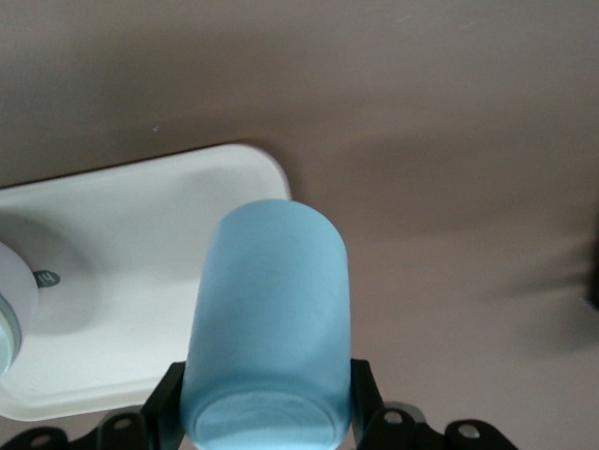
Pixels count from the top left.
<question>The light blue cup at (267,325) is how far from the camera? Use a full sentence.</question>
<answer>The range from the camera to the light blue cup at (267,325) is 13.6 cm.</answer>
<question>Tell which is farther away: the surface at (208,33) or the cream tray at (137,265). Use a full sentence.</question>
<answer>Seen from the camera, of the surface at (208,33) and the cream tray at (137,265) the further one is the cream tray at (137,265).</answer>
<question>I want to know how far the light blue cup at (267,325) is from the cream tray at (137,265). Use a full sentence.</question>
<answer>A string stretched from the light blue cup at (267,325) to the cream tray at (137,265) would measure 20.5 cm.</answer>
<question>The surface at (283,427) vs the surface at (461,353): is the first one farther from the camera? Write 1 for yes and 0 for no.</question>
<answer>0</answer>
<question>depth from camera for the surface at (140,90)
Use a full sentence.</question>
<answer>The surface at (140,90) lies at roughly 24.7 cm from the camera.</answer>
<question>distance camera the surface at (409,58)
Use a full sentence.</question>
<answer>Looking through the camera, the surface at (409,58) is about 24.7 cm away.</answer>
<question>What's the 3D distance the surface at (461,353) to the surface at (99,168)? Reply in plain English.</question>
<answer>Straight-line distance, the surface at (461,353) to the surface at (99,168): 34.5 cm.</answer>
